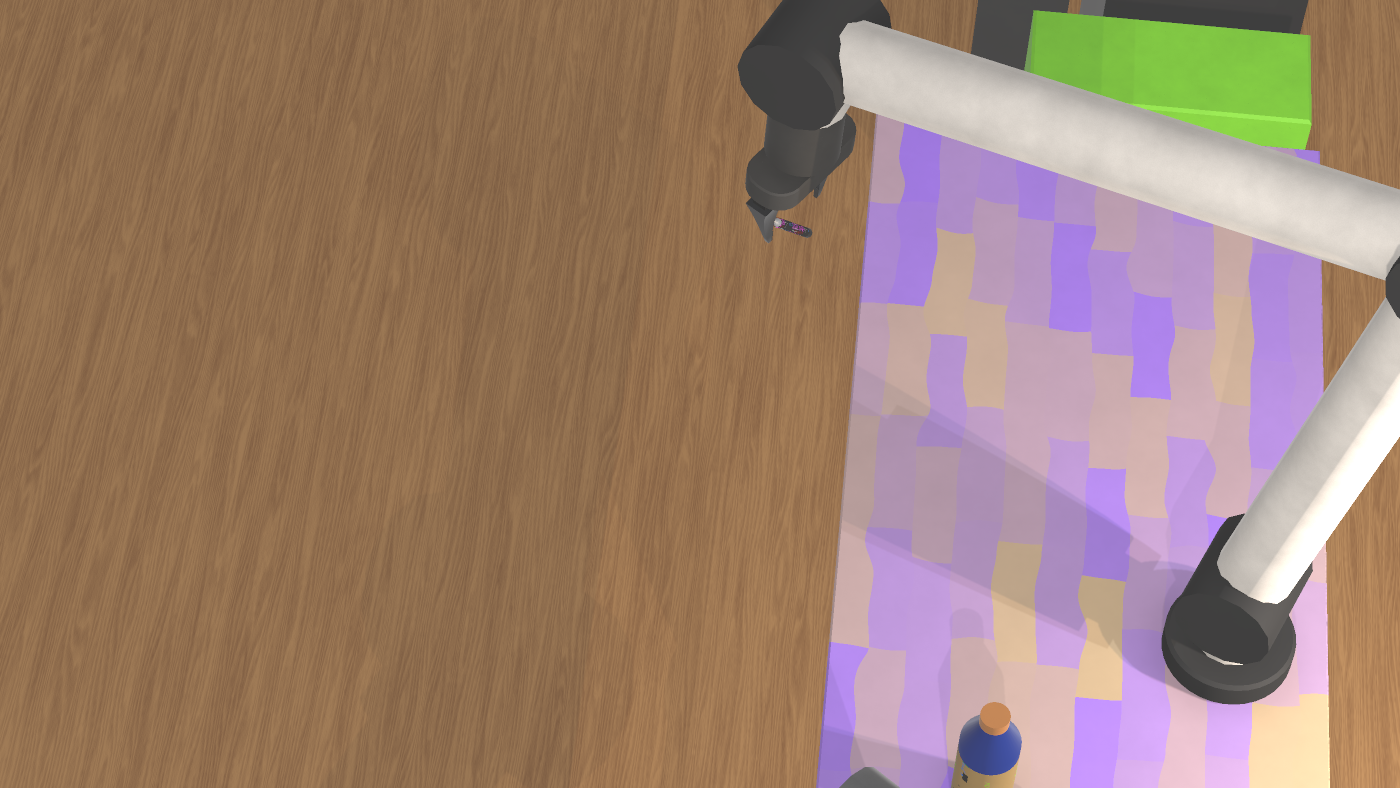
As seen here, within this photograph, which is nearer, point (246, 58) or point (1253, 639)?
point (1253, 639)

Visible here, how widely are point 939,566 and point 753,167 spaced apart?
552mm

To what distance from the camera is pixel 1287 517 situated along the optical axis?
10.519ft

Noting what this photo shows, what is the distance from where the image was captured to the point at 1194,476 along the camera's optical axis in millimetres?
3622

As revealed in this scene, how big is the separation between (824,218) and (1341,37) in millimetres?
844

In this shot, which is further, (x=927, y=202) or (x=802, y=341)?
(x=802, y=341)

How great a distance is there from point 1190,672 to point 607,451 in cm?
116.4

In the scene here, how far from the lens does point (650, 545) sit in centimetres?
430.6

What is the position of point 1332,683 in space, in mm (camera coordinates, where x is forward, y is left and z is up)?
(4209, -799, -366)

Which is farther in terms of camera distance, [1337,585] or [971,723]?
[1337,585]

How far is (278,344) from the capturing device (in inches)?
176.47

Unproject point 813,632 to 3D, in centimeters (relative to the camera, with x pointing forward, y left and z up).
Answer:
(423.3, -14.4, -30.3)

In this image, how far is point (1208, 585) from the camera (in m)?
3.34

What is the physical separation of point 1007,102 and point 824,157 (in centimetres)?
25.5

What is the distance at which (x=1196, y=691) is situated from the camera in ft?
11.31

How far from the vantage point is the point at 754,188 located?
3219mm

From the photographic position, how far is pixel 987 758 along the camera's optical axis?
3.27 metres
